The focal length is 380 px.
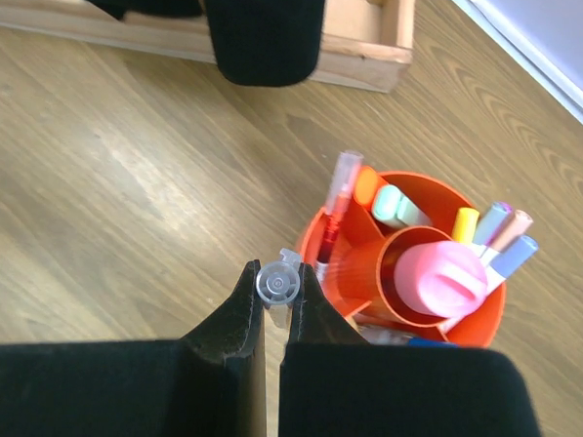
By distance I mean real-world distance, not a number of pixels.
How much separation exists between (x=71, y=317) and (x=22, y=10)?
257 mm

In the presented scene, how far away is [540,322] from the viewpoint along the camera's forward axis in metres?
0.370

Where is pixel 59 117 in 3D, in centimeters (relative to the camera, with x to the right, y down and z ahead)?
(-20.4, -8.9, 33.8)

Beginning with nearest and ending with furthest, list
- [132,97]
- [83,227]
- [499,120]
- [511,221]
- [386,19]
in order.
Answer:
[511,221], [83,227], [132,97], [386,19], [499,120]

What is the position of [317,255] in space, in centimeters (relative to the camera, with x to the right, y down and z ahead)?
(1.9, 2.6, 27.0)

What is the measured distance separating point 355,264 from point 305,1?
0.167 meters

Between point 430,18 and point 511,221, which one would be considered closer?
point 511,221

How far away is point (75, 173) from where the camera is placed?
332 millimetres

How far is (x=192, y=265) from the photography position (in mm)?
333

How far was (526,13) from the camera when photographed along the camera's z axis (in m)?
0.416

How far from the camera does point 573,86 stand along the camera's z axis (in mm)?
426

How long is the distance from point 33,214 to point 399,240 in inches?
11.65

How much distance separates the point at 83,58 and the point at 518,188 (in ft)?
1.452

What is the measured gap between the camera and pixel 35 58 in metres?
0.344

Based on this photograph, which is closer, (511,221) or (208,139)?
(511,221)

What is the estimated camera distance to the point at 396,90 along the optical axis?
39.1 centimetres

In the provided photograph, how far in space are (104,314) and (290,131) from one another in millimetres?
229

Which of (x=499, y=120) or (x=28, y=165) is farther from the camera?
(x=499, y=120)

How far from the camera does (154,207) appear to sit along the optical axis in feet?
1.104

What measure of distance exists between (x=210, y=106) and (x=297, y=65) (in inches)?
5.04

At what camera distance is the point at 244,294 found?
0.109 meters

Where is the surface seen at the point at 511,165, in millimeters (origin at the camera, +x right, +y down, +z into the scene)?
(230, -56, 395)

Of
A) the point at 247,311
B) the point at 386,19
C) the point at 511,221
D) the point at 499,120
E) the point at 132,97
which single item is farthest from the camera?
the point at 499,120
